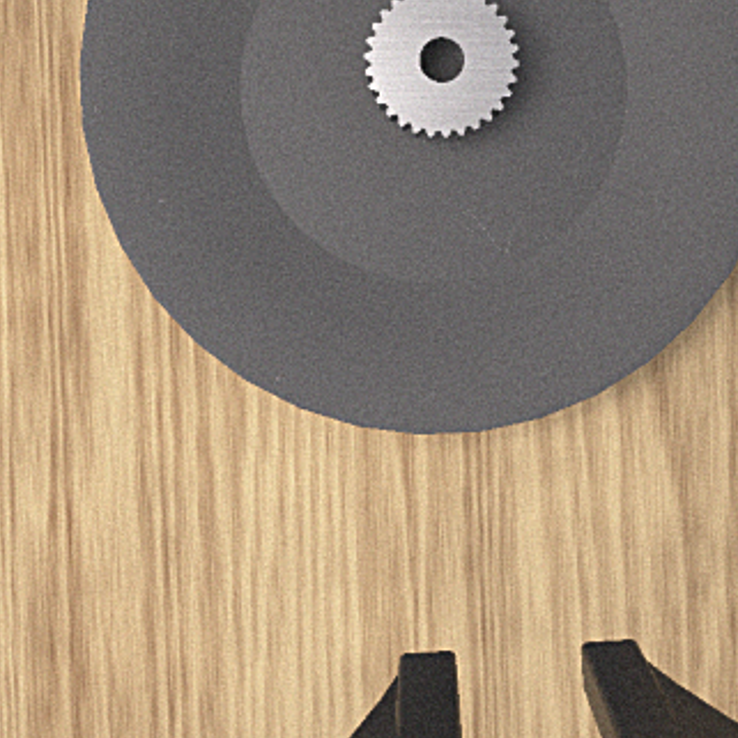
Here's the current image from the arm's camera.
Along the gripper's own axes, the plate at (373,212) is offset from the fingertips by 32 millimetres to the left, 75 millimetres up and 232 millimetres forward.
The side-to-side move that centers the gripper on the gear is 8 millimetres to the left.
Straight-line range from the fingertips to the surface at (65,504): 281 millimetres.
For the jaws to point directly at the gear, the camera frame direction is up.
